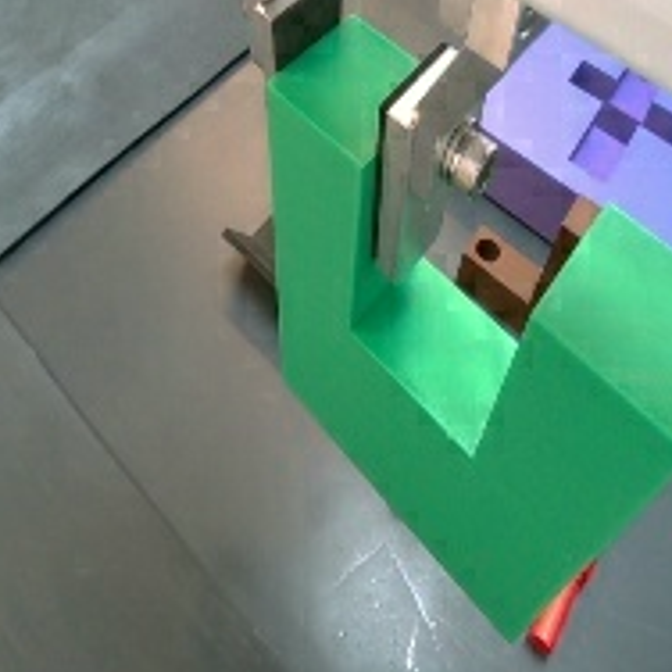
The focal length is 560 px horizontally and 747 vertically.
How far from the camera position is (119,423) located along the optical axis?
413 millimetres

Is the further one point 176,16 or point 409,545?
point 176,16

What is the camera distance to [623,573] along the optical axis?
383 mm

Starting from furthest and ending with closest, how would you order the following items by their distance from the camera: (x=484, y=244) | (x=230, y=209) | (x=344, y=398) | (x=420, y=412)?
(x=230, y=209) → (x=484, y=244) → (x=344, y=398) → (x=420, y=412)

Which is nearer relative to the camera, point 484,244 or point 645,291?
point 645,291

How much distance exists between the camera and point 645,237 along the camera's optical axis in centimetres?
11.3

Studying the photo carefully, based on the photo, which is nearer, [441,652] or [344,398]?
[344,398]

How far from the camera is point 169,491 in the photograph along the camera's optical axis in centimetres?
39.3

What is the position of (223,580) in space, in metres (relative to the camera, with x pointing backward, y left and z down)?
(-0.369, 0.074, 0.121)

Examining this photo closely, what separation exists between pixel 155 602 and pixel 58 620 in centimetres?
5.5

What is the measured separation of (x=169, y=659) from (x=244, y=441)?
13.3 centimetres

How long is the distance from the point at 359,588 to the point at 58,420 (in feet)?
0.736

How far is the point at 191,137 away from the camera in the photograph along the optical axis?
1.780 ft

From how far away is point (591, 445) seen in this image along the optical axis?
0.109m

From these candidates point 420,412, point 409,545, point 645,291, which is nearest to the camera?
point 645,291

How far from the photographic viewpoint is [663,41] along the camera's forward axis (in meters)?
0.062

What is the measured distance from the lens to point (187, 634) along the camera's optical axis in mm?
321

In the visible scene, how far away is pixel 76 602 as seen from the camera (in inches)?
11.66

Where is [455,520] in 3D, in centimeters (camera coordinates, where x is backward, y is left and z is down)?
(-16.2, -3.4, 4.0)

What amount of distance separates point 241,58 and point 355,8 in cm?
14.8

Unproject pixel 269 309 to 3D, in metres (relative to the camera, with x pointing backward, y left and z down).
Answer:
(-0.461, 0.055, -0.017)

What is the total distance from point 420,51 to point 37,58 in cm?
38.6

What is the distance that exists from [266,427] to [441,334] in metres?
0.278
